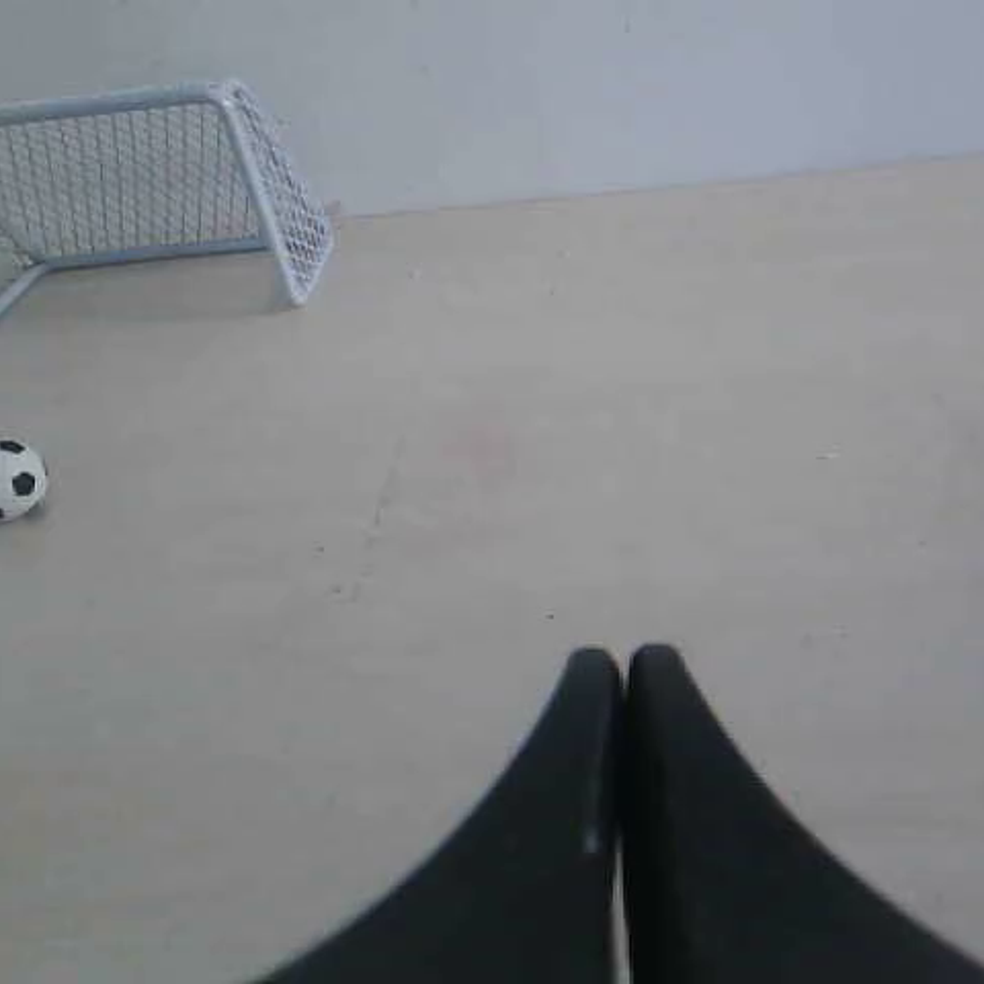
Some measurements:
Seen from the camera, the soccer ball lies at a depth of 43cm.
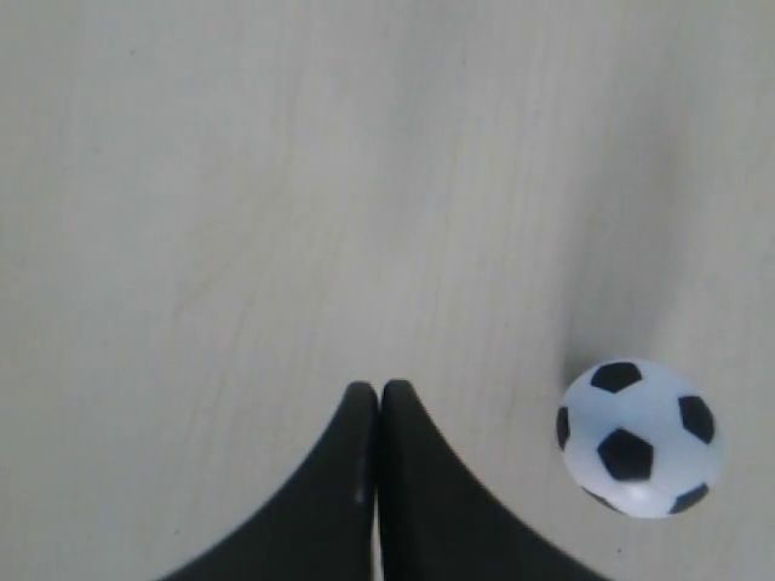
Seen from the camera, the soccer ball lies at a depth of 12cm.
